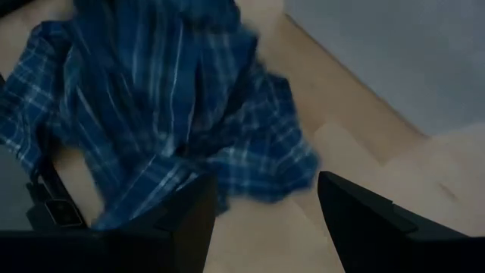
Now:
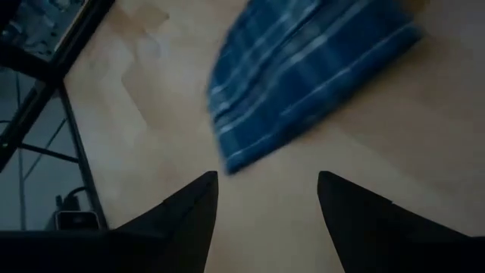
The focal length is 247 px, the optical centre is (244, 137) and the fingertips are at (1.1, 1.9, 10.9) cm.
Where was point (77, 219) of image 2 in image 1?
[59, 207]
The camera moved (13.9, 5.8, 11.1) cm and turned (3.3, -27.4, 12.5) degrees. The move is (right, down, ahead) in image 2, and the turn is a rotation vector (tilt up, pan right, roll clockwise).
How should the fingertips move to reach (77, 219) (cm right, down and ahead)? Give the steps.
In image 1: (59, 207)
Lens distortion: small
Corrected for the turn = (59, 207) rotated by (-3.3, 27.4, -12.5) degrees = (217, 229)
Shift in x = 217 - 77 = 140 px
Pixels from centre = 217 - 244 = -27 px
Depth = (focal length · move right - pixels from centre · move ahead) / shift = (247 · 13.9 - (-27) · 11.1) / 140 = (3433.3 - (-299.7)) / 140 = 3733 / 140 = 26.7 cm
Right of the camera ≈ -18.4 cm
Down from the camera ≈ 8.9 cm
Offset = (right, down, depth) - fingertips = (-18.4, 8.9, 26.7) - (1.1, 1.9, 10.9) = (-19.5, 7.0, 15.8) cm
Between the fingers? no
